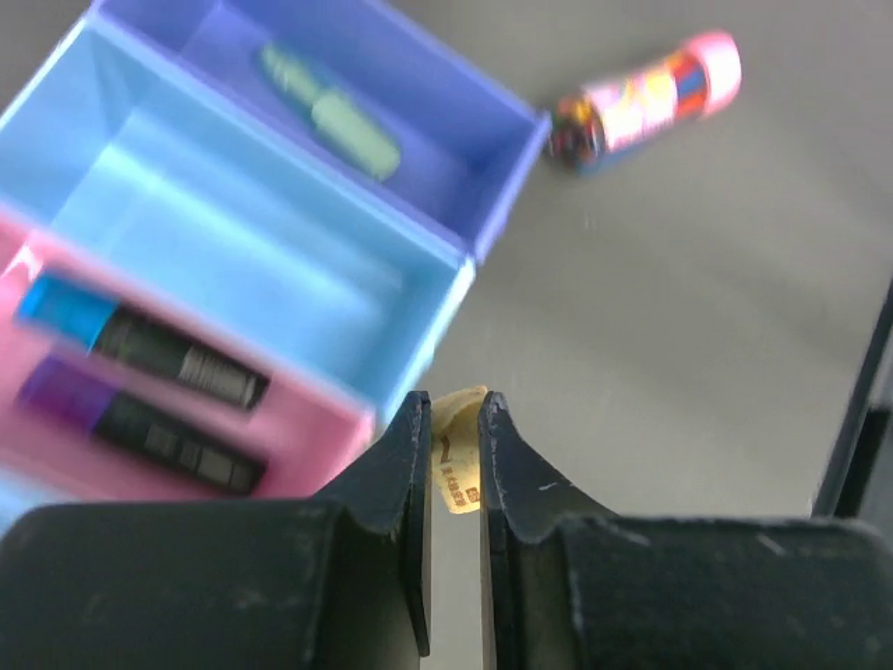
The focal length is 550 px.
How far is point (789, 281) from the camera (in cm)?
37.7
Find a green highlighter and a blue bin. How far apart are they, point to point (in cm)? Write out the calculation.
Green highlighter: at (342, 124), depth ≈ 26.9 cm
Blue bin: at (177, 189), depth ≈ 25.7 cm
Difference in the image plane ≈ 8.4 cm
Depth difference = 26.9 − 25.7 = 1.2 cm
Straight-line distance = √(difference in the image plane² + depth difference²) = √(8.4² + 1.2²) = 8.5 cm
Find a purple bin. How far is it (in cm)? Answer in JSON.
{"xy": [469, 138], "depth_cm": 27.7}
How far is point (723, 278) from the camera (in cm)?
36.0
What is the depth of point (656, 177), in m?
0.35
